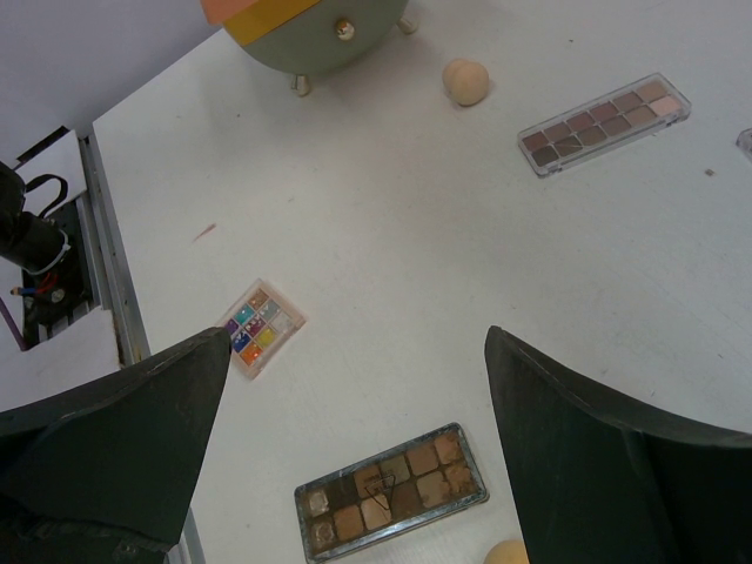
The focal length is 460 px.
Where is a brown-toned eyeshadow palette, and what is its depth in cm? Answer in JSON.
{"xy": [421, 481], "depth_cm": 30.9}
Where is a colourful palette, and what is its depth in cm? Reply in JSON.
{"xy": [262, 320], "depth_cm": 42.5}
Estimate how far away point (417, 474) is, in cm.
31.1
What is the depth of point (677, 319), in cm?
30.6
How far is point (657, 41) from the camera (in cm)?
42.4
